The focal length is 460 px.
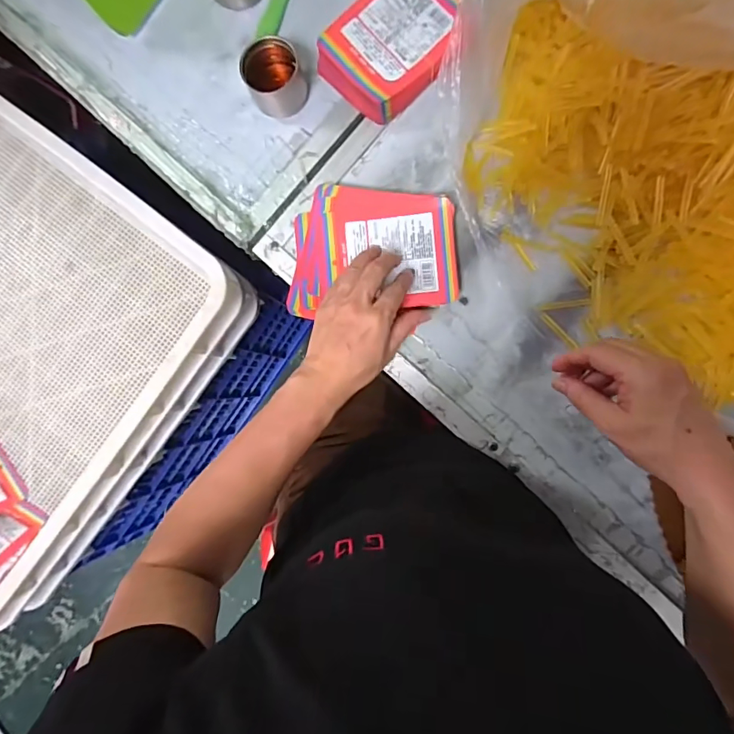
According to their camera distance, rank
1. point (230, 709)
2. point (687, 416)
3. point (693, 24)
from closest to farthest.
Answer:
point (230, 709) → point (687, 416) → point (693, 24)

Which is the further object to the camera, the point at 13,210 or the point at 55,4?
the point at 13,210

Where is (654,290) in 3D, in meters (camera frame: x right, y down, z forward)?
(0.293, -0.078, 0.471)

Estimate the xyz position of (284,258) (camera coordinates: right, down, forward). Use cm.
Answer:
(-9.5, -12.5, 52.8)

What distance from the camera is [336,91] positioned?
0.52 metres

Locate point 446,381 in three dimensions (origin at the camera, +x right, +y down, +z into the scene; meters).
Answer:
(0.087, 0.015, 0.502)

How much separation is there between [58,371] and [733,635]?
0.79 metres

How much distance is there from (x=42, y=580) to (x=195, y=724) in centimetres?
61.2

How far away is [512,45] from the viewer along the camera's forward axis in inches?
18.95

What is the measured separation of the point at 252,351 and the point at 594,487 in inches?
26.33

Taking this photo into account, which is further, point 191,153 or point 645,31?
point 191,153

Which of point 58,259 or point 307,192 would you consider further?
point 58,259

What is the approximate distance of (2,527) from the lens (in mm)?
623

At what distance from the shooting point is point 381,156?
0.52 meters

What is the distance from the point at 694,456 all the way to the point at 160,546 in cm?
41.1

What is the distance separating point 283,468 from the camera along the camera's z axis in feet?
1.36

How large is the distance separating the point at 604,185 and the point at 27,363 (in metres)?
0.76

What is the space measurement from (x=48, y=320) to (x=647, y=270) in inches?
29.77

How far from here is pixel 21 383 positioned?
646 millimetres

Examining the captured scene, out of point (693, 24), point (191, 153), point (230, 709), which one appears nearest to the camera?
point (230, 709)

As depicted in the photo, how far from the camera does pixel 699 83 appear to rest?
0.44m

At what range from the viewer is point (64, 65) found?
54.5 centimetres

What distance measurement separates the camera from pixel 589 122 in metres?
0.46
